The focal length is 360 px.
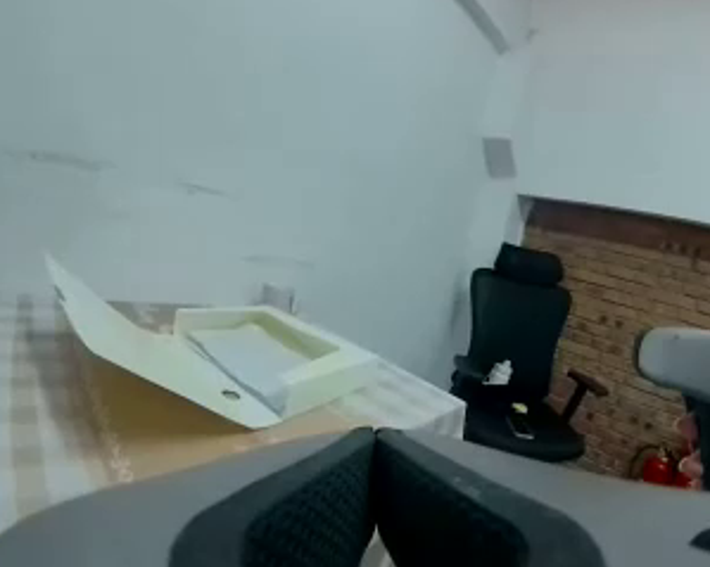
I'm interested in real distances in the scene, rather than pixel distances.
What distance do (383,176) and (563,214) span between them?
108.6cm

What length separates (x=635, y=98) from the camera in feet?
4.058

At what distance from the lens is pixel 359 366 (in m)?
0.615

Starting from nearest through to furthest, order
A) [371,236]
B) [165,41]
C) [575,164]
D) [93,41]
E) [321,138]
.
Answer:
[93,41] → [165,41] → [321,138] → [371,236] → [575,164]

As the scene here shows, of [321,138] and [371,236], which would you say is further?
[371,236]

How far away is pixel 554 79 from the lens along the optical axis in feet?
4.893

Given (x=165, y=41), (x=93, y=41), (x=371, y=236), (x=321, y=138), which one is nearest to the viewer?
(x=93, y=41)

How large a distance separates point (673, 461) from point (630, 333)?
614 mm

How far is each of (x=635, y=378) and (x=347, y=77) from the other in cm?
175.7

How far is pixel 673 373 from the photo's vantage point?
11.2cm

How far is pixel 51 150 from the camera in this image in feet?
1.816

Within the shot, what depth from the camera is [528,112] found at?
159.4cm

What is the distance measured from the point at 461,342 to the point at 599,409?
799 mm

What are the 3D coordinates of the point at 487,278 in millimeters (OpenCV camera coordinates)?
(633, -18, 1644)

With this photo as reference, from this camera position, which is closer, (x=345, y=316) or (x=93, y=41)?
(x=93, y=41)

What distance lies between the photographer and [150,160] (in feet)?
2.289

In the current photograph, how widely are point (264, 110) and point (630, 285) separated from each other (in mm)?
1701

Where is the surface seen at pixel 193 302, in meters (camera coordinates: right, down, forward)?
(-0.405, 0.051, 0.860)

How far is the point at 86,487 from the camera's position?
0.267 meters

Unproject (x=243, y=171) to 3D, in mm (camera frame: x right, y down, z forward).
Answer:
(-283, -279, 856)

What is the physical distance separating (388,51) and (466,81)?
0.525 meters

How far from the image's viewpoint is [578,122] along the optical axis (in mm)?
1424

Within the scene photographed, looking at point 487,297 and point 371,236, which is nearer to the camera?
point 371,236
